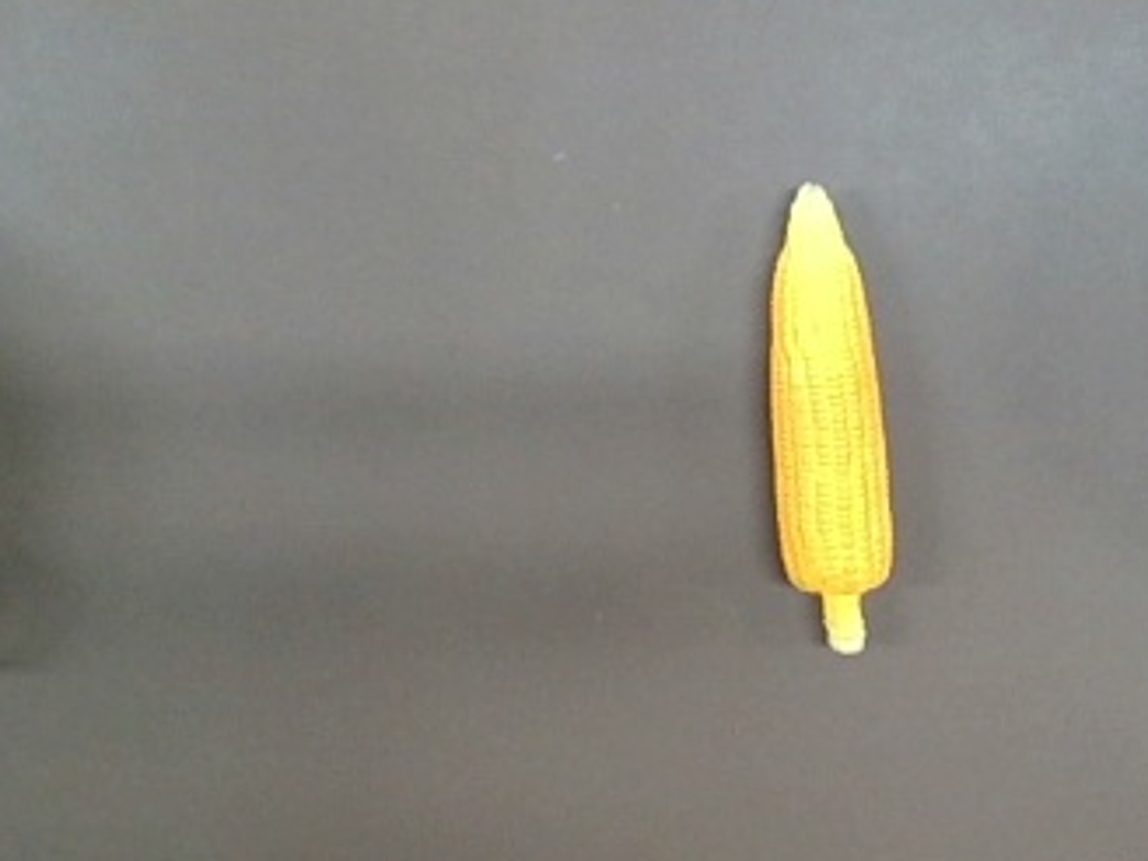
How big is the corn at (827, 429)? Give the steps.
Physical size ≈ 21.1 cm
Opposite edges: (810, 186), (843, 651)
Apparent size = √((843 − 810)² + (651 − 186)²) = 466 px
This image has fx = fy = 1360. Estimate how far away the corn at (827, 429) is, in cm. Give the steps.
Distance from the camera = focal length × physical size / apparent size = 1360 × 21.1 / 466 = 61.6 cm
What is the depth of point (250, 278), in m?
0.625
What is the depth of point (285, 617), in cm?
64.7
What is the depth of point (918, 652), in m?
0.639
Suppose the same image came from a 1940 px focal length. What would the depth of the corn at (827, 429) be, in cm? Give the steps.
Distance from the camera = focal length × physical size / apparent size = 1940 × 21.1 / 466 = 87.8 cm
